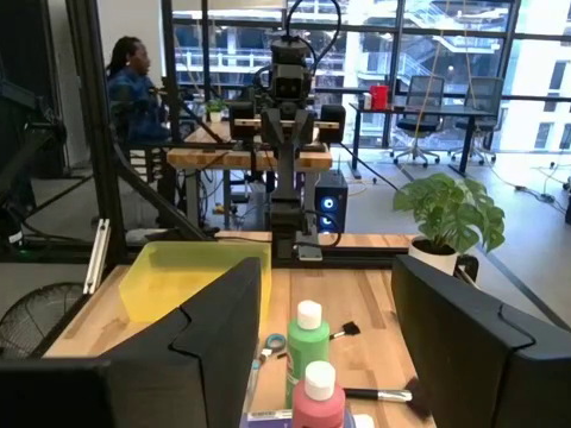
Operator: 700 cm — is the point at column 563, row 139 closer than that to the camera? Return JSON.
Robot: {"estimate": true}
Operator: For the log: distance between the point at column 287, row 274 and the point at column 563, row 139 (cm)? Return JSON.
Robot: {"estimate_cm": 548.4}
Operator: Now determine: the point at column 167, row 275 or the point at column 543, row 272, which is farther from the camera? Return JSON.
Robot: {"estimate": "point at column 543, row 272"}
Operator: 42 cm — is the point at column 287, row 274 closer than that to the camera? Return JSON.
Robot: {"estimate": false}
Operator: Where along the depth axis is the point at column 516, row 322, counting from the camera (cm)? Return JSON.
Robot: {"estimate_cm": 6.8}
